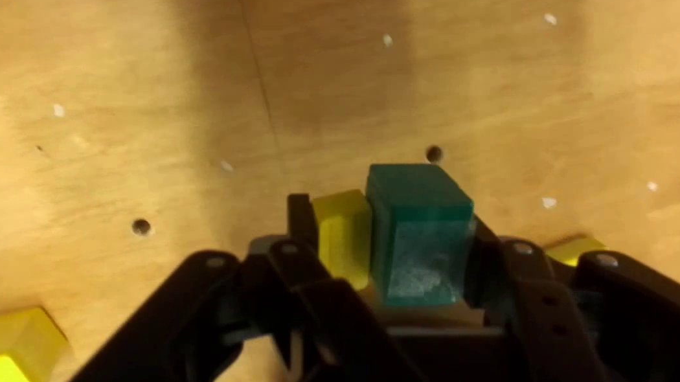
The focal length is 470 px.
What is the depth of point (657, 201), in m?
0.28
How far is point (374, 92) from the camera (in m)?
0.24
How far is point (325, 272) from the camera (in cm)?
11.2
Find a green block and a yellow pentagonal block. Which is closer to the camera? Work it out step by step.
Green block: at (421, 204), depth ≈ 13.4 cm
Yellow pentagonal block: at (0, 373), depth ≈ 22.1 cm
Depths: 13.4 < 22.1
Closer to the camera: green block
